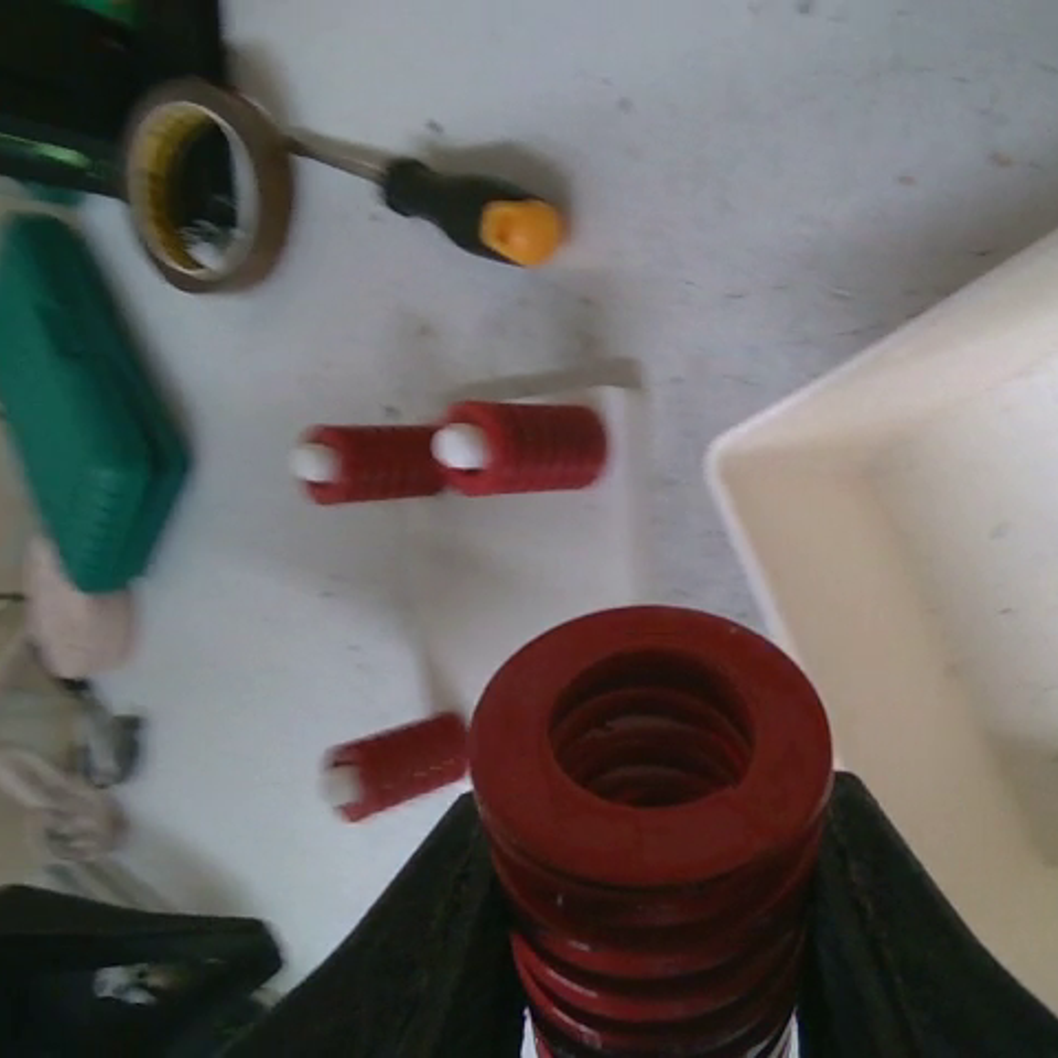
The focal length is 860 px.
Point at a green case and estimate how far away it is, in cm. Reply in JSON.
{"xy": [104, 461], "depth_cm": 46.4}
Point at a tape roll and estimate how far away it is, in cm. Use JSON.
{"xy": [179, 111], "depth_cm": 41.2}
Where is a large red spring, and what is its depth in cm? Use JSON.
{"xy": [653, 743], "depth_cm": 9.3}
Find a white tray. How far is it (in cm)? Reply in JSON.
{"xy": [1041, 538], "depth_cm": 22.6}
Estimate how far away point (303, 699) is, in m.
0.444
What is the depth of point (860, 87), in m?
0.246
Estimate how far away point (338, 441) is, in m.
0.303
